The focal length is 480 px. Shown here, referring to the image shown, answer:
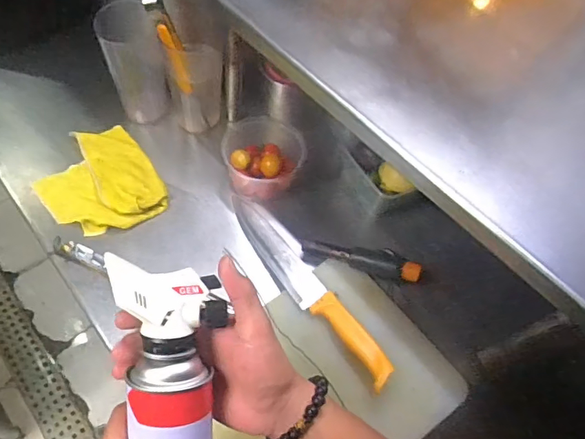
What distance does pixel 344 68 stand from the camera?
55.7 centimetres

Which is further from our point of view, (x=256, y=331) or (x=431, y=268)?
(x=431, y=268)

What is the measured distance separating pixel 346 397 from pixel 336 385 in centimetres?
1.7

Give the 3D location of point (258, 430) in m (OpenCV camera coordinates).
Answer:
(-0.028, 0.167, 0.367)

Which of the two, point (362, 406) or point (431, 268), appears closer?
point (362, 406)

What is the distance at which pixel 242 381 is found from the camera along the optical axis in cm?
35.1

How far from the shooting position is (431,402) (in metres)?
0.558

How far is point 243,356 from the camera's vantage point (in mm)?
345

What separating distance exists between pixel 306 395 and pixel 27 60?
0.787 meters

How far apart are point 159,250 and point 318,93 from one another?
0.306 metres

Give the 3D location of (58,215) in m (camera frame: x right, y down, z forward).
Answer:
(-0.346, -0.006, 0.660)

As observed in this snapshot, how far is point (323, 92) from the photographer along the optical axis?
1.798 feet

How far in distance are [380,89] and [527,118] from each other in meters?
0.383

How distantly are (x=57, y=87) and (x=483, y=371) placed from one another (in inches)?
31.61

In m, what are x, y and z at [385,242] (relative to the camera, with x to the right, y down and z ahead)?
(0.129, 0.035, 0.715)

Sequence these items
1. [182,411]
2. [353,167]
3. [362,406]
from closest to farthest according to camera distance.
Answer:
[182,411]
[362,406]
[353,167]

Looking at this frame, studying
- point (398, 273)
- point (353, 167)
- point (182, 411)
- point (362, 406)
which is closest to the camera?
point (182, 411)

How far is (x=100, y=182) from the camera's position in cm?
69.0

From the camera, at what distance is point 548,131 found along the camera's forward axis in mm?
789

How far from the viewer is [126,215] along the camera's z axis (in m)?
0.652

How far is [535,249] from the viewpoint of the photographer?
78.5cm

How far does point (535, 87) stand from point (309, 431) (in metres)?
0.665
